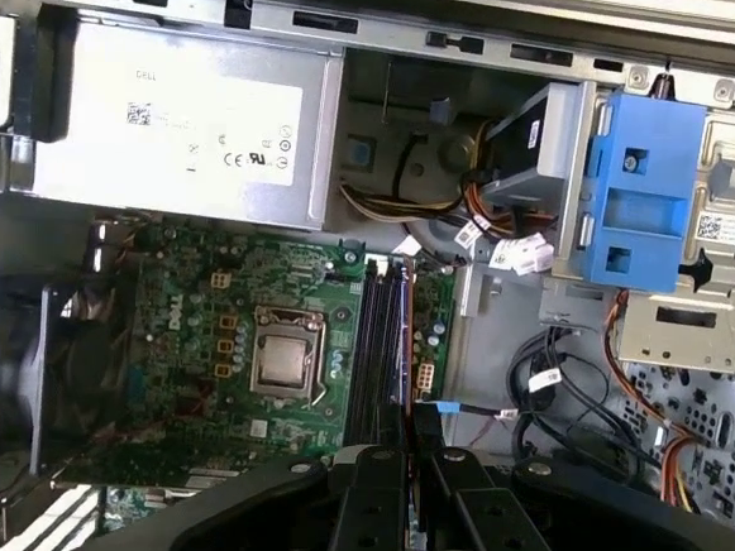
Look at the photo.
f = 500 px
**Measure how far the green board at x=203, y=310 and point x=340, y=335 are from each other. Tell me briefly.**
Around 0.104 meters.

**How long would a straight line from point x=189, y=283 to point x=81, y=296 be? Tell me briefly.**
Looks like 0.113 meters.

**Who is nearer to the camera, point x=471, y=416 or point x=638, y=258? Tell me briefly.**
Point x=638, y=258 is the nearer one.

